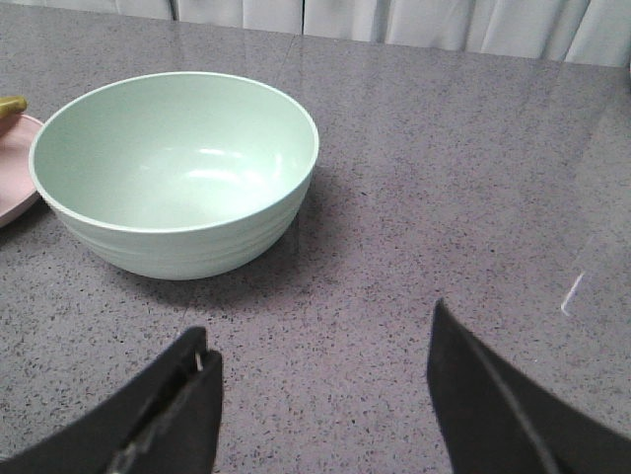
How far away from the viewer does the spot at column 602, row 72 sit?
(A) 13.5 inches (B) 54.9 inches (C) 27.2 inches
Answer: C
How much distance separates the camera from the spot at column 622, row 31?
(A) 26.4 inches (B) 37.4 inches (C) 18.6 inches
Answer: A
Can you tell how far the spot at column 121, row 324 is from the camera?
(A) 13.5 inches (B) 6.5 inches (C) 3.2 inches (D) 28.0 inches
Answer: A
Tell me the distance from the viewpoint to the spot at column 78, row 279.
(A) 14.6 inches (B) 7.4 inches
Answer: A
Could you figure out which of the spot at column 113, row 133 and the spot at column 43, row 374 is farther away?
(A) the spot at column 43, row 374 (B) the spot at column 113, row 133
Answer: B
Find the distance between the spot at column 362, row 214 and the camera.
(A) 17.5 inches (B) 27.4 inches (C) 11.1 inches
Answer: A
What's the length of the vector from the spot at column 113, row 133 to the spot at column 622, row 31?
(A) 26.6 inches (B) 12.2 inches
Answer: A
